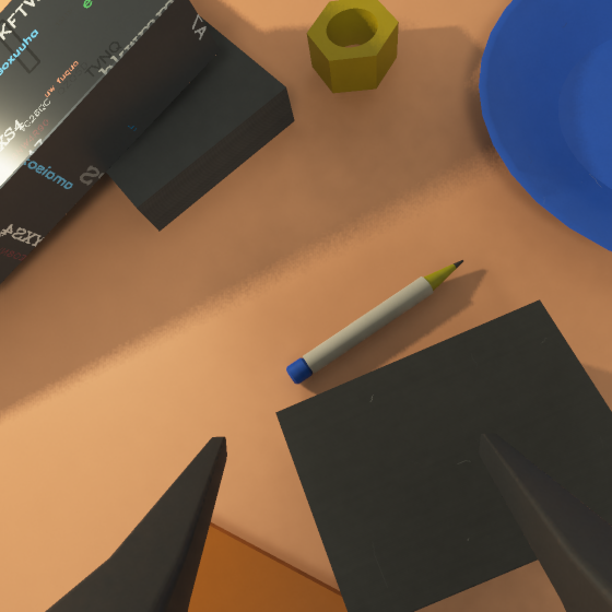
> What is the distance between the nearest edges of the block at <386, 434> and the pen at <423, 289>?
Approximately 1.4 centimetres
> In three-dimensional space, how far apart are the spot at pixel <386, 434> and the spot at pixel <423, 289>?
Approximately 7.3 centimetres
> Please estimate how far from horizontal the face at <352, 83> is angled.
Approximately 90°
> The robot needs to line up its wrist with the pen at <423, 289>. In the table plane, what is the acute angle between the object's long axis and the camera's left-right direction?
Approximately 33°
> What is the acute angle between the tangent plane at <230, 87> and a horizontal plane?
Approximately 0°
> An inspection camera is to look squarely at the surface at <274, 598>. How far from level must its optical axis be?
Approximately 90°
